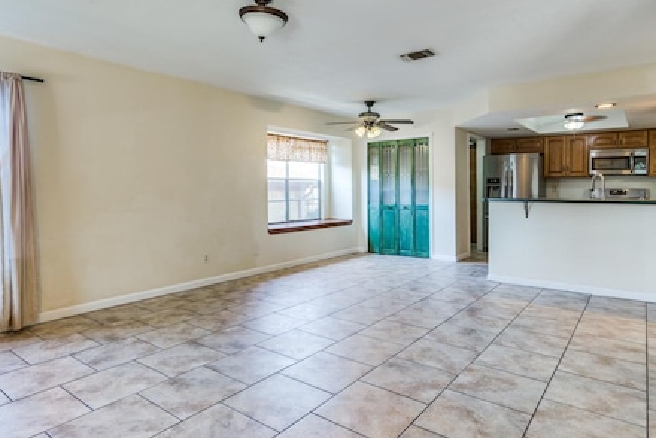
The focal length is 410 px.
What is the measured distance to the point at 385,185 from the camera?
7.67 metres

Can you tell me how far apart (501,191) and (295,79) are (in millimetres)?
4824

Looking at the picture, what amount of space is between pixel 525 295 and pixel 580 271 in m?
0.82

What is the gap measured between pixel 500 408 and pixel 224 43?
3.54m

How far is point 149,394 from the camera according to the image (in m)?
2.60

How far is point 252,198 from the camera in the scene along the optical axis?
596 cm

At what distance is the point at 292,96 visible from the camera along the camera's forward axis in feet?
19.1

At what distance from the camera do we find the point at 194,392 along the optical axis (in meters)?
2.63

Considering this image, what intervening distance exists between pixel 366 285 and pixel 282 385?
2776 mm

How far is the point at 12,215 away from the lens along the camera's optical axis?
3.55 m

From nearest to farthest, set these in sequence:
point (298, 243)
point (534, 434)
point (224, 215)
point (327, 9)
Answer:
1. point (534, 434)
2. point (327, 9)
3. point (224, 215)
4. point (298, 243)

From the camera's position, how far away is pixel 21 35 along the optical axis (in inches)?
137

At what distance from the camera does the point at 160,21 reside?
10.5ft

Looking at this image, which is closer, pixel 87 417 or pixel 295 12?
pixel 87 417

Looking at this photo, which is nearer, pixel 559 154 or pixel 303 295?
pixel 303 295

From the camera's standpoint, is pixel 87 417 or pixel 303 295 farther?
pixel 303 295

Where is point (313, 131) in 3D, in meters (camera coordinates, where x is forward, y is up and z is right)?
(6.93, 1.50, -0.25)

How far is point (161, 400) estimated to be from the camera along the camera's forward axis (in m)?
2.54

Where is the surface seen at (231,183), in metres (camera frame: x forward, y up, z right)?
(5.65, 0.50, -1.34)

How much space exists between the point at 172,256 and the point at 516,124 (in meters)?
5.49

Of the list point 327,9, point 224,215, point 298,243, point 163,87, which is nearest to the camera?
point 327,9

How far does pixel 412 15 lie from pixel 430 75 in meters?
1.75

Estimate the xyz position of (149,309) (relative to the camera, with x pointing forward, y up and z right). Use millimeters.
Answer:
(4377, -935, -1881)
